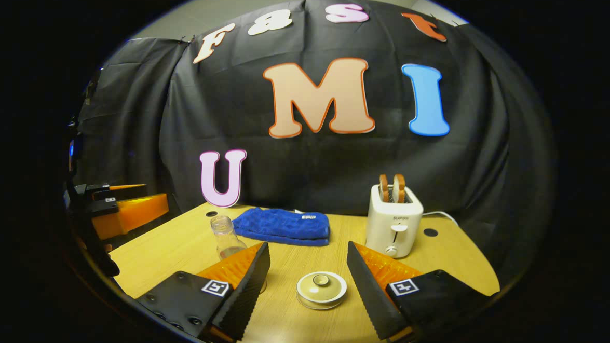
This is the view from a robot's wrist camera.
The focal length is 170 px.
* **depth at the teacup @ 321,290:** 8 inches
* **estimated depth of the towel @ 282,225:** 20 inches
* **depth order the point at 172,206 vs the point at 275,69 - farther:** the point at 172,206
